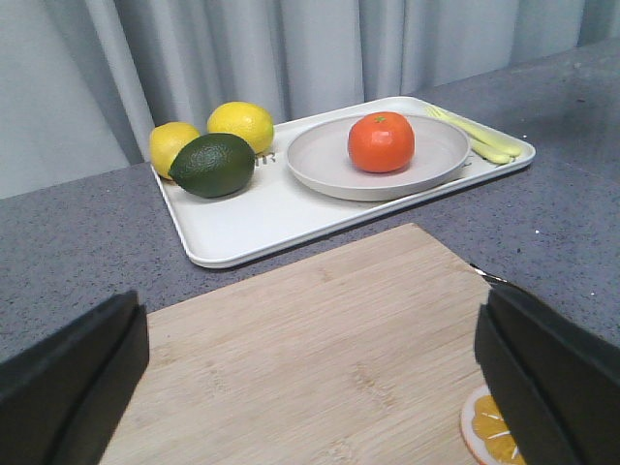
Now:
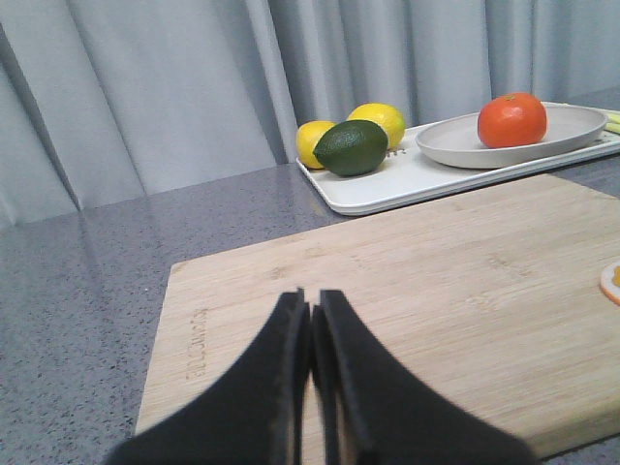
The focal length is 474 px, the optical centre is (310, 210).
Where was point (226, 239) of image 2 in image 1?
[58, 305]
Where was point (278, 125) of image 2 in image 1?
[128, 118]
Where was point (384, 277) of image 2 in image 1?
[242, 406]
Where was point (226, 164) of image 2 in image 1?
[63, 167]
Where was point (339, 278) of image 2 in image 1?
[191, 408]
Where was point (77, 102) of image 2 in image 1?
out of view
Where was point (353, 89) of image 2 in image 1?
[217, 74]
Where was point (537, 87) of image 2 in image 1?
[406, 76]
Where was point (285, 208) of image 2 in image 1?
[135, 249]
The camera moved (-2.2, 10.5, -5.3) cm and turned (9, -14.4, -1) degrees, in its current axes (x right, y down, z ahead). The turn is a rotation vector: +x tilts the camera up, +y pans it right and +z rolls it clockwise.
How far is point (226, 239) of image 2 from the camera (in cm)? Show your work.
In image 1: (58, 305)
Lens distortion: small
Corrected for the turn = (58, 305) rotated by (-9, 14.4, 1) degrees = (186, 370)
Parallax in y = 370 - 239 = 131 px
Pixels from centre = 370 - 210 = 160 px
Depth = (focal length * move down - pixels from centre * move ahead) / parallax = (474 * 10.5 - 160 * (-5.3)) / 131 = (4977 - (-848)) / 131 = 5825 / 131 = 44.5 cm
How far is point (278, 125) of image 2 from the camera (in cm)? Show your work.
In image 1: (128, 118)
Lens distortion: small
Corrected for the turn = (128, 118) rotated by (-9, 14.4, 1) degrees = (258, 195)
Parallax in y = 195 - 125 = 70 px
Pixels from centre = 195 - 210 = -15 px
Depth = (focal length * move down - pixels from centre * move ahead) / parallax = (474 * 10.5 - (-15) * (-5.3)) / 70 = (4977 - 79.5) / 70 = 4897.5 / 70 = 70.0 cm
